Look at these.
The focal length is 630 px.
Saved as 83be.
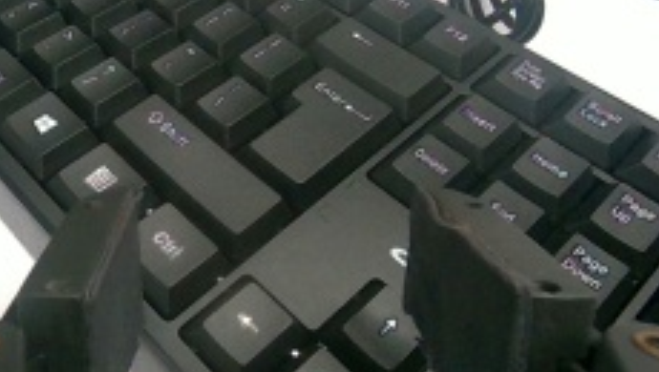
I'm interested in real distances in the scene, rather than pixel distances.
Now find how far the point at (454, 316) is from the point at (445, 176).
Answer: Best guess: 2.5 in.
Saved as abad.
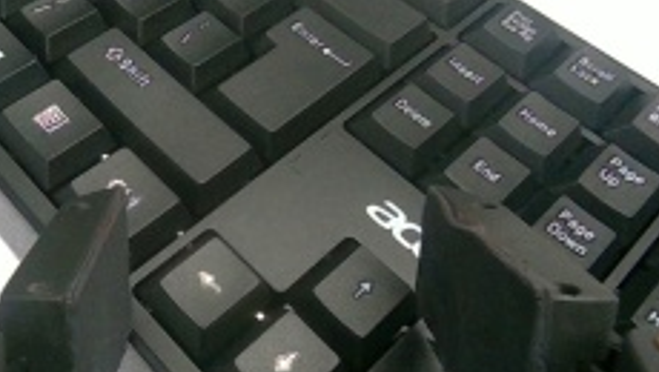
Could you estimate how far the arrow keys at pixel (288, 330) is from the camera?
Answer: About 4.1 in.
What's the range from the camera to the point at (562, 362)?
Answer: Approximately 2.8 in.
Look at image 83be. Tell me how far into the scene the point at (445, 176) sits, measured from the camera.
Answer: Its depth is about 5.7 in.
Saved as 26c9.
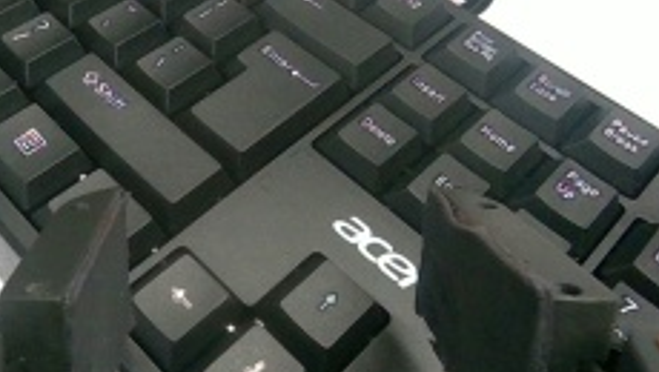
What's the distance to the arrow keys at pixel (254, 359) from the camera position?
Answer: I'd estimate 4.2 in.
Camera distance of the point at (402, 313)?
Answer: The depth is 4.8 in.
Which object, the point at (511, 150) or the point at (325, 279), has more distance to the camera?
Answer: I think the point at (511, 150).
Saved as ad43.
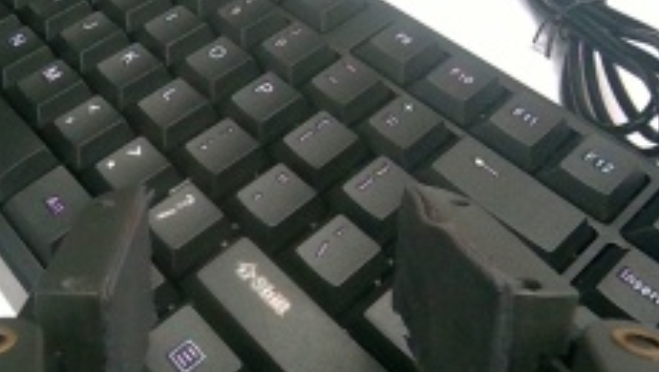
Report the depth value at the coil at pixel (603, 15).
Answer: Close to 7.9 in.
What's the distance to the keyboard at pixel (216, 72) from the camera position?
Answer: It's about 6.3 in away.
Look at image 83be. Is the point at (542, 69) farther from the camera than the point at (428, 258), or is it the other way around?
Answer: Probably the point at (542, 69).
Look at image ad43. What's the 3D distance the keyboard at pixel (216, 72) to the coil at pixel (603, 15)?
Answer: Roughly 4.7 in in a straight line.
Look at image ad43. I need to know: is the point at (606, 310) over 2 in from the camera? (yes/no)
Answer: Yes.
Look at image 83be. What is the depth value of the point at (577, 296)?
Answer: I'd estimate 2.9 in.
